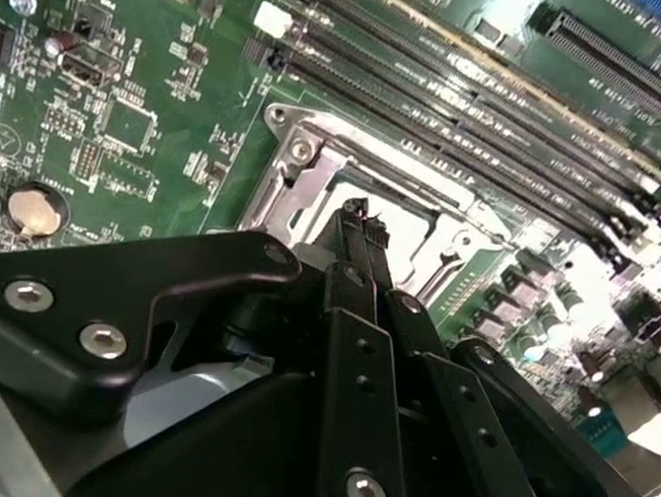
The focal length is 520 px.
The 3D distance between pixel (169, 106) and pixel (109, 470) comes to 14.6cm.
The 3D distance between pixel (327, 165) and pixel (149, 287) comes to 10.7cm.
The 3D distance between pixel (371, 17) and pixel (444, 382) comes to 11.6cm.
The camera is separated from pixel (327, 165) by 18.1cm.
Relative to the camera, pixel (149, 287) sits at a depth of 8.4cm.
